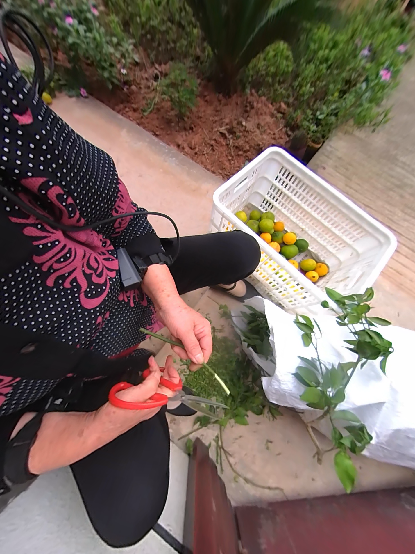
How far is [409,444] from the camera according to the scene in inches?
18.54

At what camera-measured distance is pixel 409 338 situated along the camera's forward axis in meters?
0.642

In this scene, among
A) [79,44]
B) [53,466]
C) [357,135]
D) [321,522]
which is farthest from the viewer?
[357,135]

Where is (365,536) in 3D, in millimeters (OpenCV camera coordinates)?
(408, 669, 464)

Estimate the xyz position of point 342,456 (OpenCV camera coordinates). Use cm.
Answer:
(32.0, 42.3, 42.5)

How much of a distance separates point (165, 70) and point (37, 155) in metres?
1.926

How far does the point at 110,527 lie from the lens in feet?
0.830

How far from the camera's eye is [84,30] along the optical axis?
1.022m

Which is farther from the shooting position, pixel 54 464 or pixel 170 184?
pixel 170 184

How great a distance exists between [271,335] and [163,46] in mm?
2315

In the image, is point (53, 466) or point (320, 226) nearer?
point (53, 466)

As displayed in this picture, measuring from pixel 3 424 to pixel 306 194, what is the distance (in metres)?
0.947

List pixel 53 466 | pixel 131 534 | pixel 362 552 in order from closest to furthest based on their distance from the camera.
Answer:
pixel 53 466, pixel 131 534, pixel 362 552

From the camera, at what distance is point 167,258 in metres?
0.362

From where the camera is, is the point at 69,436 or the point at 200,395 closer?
the point at 69,436

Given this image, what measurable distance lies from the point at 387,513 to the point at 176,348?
81.9cm

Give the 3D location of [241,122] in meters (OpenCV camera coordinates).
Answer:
(0.221, -0.990, 1.152)

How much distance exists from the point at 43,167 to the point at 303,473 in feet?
3.394

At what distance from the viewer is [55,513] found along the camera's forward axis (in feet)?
0.979

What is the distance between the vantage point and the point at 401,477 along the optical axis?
2.024ft

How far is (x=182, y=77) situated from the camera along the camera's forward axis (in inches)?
44.40

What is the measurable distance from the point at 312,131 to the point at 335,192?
0.727 m

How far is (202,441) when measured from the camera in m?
0.644
